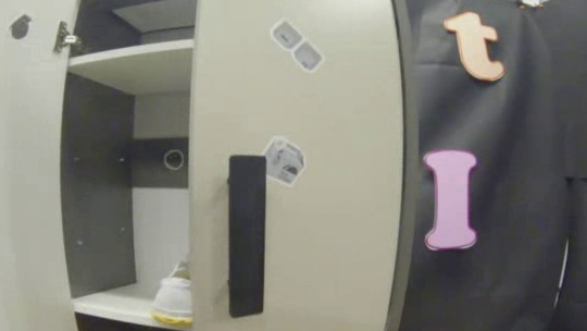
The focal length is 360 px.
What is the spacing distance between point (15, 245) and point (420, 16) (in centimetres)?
120.8

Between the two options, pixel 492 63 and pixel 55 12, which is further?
pixel 492 63

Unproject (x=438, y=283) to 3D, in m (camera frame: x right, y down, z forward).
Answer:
(0.447, 0.378, 0.925)

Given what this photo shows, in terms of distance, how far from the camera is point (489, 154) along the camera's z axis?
936 mm

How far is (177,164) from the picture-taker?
2.323 feet

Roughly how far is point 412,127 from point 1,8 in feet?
1.80

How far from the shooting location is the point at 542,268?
88.3 centimetres

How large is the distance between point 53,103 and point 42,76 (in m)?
0.05

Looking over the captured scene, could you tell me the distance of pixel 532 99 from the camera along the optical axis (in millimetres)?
914

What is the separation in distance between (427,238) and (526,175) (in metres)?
0.41

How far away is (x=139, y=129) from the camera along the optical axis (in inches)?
27.95

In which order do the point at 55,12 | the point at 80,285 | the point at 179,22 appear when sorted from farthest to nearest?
the point at 179,22
the point at 80,285
the point at 55,12

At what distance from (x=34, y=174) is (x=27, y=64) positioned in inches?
6.97

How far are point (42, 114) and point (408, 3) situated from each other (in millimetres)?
1077

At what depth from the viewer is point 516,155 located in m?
0.92

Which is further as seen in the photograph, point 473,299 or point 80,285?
point 473,299

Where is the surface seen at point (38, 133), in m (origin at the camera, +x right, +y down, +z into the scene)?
(-0.347, -0.067, 0.389)

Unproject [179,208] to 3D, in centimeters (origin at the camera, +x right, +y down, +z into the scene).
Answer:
(-24.0, 10.0, 70.4)

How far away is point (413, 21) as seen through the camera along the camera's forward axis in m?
0.99

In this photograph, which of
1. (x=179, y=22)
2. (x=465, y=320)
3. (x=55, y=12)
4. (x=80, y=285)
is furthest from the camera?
(x=465, y=320)

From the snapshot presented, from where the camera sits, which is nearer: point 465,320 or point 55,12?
point 55,12

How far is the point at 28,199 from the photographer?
1.195 ft

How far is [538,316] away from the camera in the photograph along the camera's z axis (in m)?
0.87
